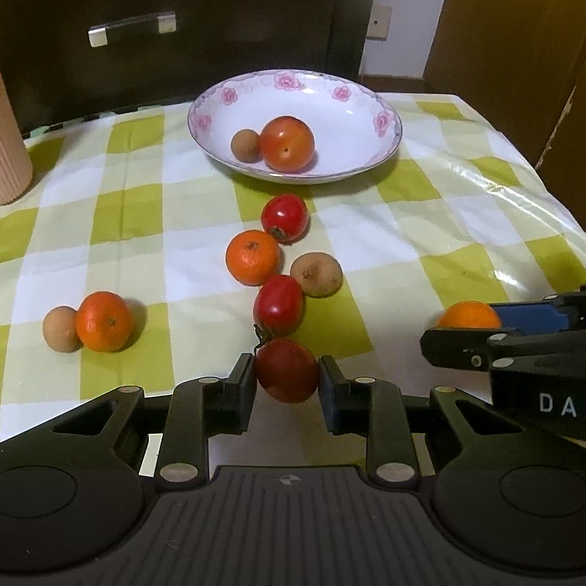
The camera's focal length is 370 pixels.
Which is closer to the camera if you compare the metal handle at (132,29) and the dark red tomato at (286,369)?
dark red tomato

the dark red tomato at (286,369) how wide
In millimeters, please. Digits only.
25

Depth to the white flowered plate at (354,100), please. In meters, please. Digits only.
0.335

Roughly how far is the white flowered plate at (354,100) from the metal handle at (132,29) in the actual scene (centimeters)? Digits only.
24.1

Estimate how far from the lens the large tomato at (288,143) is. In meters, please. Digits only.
0.261

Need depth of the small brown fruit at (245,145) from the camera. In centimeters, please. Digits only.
27.2

